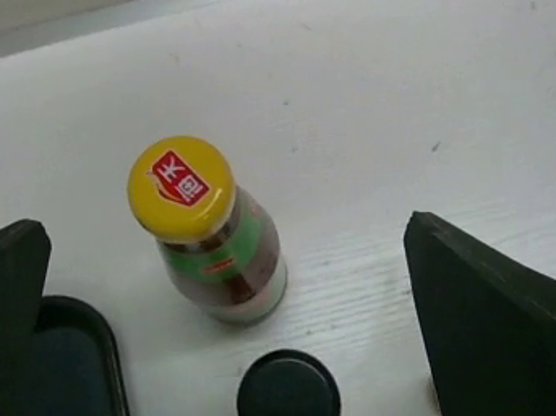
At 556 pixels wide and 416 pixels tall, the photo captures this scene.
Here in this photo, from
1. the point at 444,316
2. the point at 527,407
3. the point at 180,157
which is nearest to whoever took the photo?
the point at 527,407

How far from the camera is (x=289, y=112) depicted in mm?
405

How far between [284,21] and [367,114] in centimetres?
8.7

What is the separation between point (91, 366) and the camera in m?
0.367

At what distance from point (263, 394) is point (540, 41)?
0.966 ft

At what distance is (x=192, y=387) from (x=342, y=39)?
0.237 metres

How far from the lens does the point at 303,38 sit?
41.9 cm

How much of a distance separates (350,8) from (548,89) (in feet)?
0.447

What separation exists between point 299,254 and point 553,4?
0.238 metres

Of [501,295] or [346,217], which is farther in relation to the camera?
[346,217]

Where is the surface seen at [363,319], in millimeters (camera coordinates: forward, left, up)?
(369, -48, -62)

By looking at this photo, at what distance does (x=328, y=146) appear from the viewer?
15.65 inches

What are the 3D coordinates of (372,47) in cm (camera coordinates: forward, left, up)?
(41.5, -6.2, 10.6)

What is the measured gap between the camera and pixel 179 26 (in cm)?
42.6

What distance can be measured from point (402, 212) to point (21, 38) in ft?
0.937

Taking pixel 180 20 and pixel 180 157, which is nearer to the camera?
pixel 180 157

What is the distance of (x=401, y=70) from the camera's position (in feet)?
1.344

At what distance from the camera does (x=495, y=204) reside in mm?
383

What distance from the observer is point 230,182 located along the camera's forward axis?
0.199 m

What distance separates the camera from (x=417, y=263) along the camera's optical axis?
0.466ft

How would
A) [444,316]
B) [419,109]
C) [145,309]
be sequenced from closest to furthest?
[444,316], [145,309], [419,109]

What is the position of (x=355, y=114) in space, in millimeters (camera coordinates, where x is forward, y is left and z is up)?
(402, -49, 60)

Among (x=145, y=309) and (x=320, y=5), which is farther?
(x=320, y=5)
